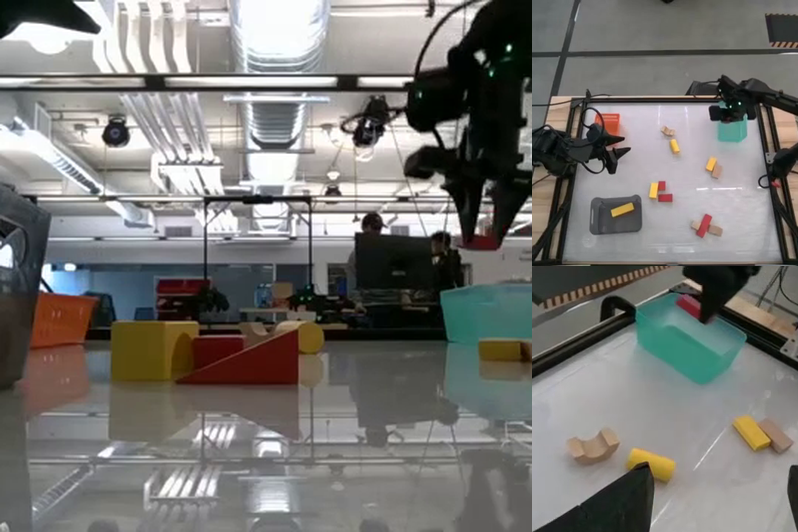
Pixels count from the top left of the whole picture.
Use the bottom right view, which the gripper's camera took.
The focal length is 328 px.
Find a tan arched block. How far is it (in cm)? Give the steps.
Pixel: (594, 446)
Endpoints: (570, 454), (618, 440)
Apparent size = sqrt((618 - 570)^2 + (454 - 440)^2) = 50 px
True size ≈ 6.1 cm
Distance = focal length * true size / apparent size = 328 * 6.1 / 50 = 40.0 cm
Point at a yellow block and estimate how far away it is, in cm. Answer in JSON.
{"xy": [661, 467], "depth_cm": 41.6}
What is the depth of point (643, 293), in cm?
238.4
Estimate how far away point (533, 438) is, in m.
0.43
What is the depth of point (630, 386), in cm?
53.8
